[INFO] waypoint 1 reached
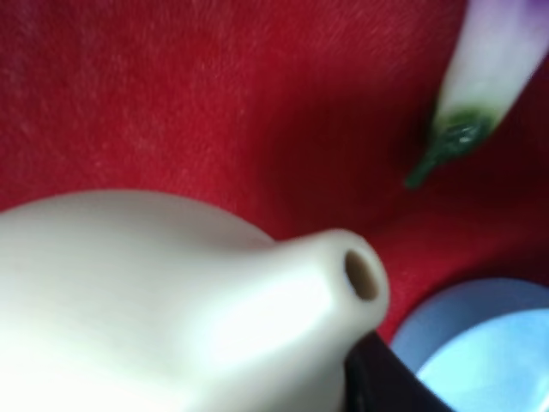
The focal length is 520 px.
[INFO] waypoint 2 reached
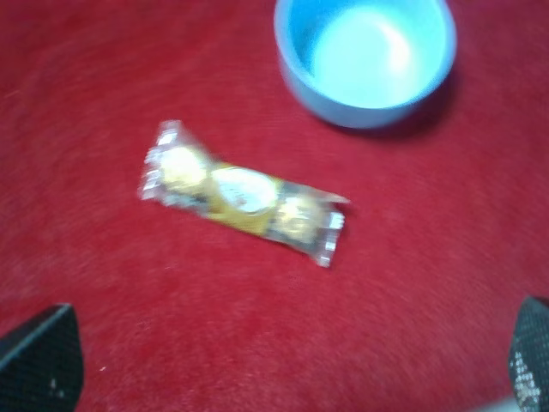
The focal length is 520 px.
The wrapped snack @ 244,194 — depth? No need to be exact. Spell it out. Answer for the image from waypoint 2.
thirteen inches
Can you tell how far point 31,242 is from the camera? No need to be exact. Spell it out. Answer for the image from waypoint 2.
fourteen inches
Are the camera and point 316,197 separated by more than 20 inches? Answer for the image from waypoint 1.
no
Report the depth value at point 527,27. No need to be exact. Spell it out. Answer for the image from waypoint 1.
eight inches
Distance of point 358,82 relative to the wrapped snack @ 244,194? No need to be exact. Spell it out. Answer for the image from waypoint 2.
five inches
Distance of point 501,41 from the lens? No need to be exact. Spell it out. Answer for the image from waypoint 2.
sixteen inches
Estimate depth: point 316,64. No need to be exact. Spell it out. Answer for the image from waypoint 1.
nine inches
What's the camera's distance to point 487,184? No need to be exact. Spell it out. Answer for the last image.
fifteen inches
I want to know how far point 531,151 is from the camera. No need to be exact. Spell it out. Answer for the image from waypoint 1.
ten inches
